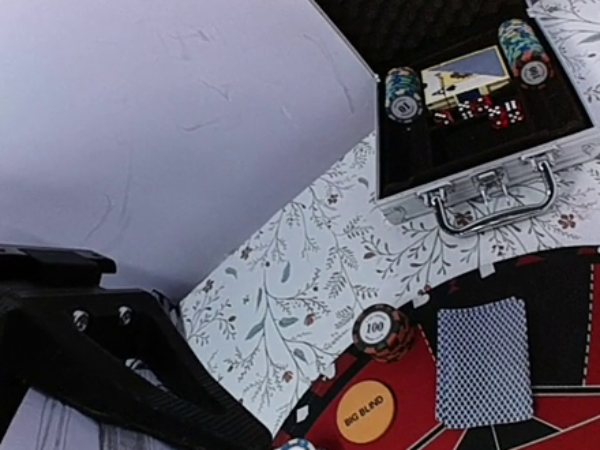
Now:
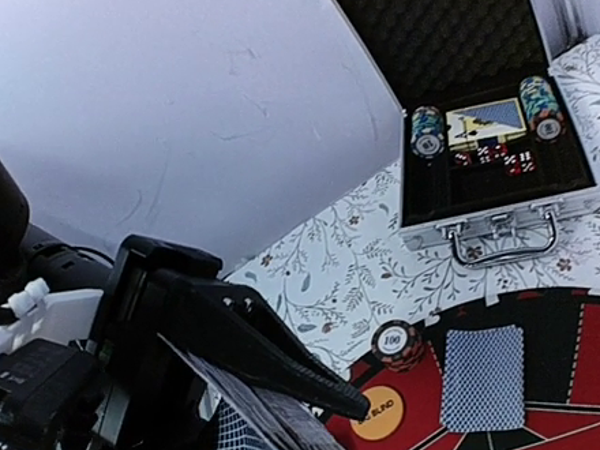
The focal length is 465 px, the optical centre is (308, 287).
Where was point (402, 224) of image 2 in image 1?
[380, 195]
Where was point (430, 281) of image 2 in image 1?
[417, 256]
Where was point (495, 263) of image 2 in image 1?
[488, 228]
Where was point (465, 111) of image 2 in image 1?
[442, 66]
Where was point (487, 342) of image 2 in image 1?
[484, 320]
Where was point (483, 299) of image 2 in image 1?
[477, 270]
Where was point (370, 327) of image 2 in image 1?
[354, 315]
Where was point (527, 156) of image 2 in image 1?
[513, 105]
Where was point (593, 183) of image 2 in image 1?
[590, 124]
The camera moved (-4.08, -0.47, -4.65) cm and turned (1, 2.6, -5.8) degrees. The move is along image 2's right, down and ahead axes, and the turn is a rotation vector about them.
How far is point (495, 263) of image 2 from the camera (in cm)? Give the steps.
Same point in image 1: (488, 228)
Lens distortion: too large to triangulate
Depth ~ 40.6 cm
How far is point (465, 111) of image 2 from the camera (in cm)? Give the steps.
Same point in image 1: (442, 66)
Lens distortion: too large to triangulate
Depth ~ 50.7 cm
